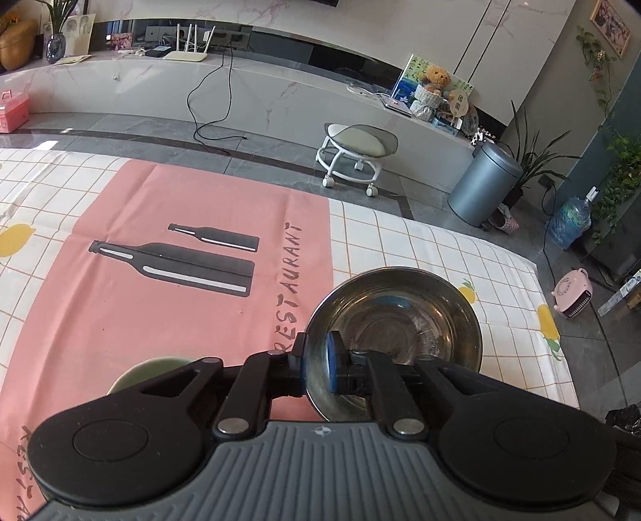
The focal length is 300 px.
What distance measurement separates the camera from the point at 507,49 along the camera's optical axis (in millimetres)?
1023

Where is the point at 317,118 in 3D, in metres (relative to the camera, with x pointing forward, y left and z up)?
(1.205, 0.016, 0.656)

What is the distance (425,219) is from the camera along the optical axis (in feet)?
4.003

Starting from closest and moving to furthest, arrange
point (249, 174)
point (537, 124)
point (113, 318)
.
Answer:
point (113, 318)
point (249, 174)
point (537, 124)

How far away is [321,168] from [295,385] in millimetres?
1203

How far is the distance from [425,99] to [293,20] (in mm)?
737

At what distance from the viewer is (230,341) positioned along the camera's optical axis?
23.1cm

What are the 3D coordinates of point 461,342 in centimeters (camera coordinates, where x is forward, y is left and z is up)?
(18.0, -9.4, -5.0)

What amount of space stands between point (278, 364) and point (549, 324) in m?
0.498

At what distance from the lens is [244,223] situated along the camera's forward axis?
32.0 cm

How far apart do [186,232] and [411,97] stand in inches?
56.07

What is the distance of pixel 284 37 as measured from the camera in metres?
1.115

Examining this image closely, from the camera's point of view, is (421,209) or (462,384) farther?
(421,209)

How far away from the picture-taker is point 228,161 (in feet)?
3.490

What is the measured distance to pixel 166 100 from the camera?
1086 millimetres

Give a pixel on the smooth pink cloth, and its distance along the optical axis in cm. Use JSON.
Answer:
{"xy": [120, 305], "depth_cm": 21.3}

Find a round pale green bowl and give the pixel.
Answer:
[148,371]

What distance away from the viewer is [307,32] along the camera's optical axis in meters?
1.085

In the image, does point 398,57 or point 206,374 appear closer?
point 206,374

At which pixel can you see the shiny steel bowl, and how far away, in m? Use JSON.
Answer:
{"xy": [394, 320], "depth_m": 0.192}
